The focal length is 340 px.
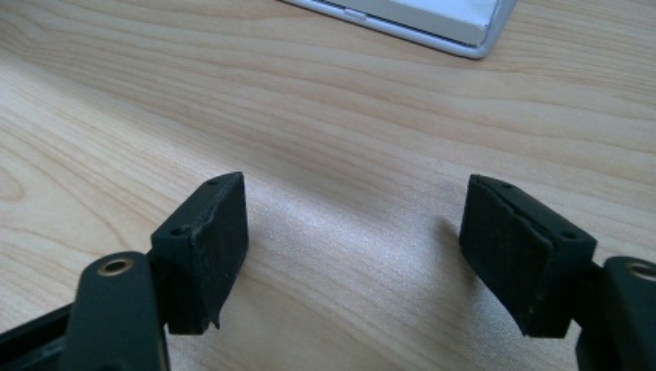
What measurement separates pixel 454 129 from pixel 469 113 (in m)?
0.011

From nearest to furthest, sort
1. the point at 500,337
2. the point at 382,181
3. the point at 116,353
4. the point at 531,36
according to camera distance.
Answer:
the point at 116,353 → the point at 500,337 → the point at 382,181 → the point at 531,36

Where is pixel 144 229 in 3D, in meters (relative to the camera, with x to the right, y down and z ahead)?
(-0.058, 0.014, 0.107)

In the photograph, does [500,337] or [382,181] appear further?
[382,181]

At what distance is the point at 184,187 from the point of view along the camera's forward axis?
4.48 inches

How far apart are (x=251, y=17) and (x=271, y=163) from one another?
0.267ft

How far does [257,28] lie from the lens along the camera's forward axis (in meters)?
0.152

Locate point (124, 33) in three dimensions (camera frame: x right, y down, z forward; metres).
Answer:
(-0.092, -0.069, 0.151)

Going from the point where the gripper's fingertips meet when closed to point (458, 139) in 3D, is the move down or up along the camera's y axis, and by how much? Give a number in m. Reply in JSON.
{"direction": "up", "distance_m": 0.023}

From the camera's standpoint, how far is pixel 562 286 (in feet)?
0.208

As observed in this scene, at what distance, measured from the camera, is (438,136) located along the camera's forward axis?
12.4 cm

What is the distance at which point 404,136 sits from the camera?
124 millimetres

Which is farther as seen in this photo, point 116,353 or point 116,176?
point 116,176

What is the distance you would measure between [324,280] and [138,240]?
0.059 meters

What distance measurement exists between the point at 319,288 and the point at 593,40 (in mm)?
163

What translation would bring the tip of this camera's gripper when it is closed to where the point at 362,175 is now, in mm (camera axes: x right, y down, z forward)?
(3, -10, 4)

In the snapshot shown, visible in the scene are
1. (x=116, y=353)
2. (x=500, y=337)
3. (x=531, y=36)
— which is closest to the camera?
(x=116, y=353)

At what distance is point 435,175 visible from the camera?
0.117 meters

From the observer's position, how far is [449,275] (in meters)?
0.100

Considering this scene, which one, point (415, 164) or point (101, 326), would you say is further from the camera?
point (415, 164)

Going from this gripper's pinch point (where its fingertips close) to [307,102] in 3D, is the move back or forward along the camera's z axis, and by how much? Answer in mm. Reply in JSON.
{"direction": "forward", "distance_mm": 19}

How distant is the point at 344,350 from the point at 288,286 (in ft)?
0.076

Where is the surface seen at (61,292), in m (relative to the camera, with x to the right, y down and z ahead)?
(-0.078, 0.031, 0.097)

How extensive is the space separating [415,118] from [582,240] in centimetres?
7.8

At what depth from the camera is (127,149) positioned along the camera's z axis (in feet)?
0.398

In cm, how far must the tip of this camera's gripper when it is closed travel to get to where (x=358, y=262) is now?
2.0

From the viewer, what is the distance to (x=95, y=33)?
0.151 m
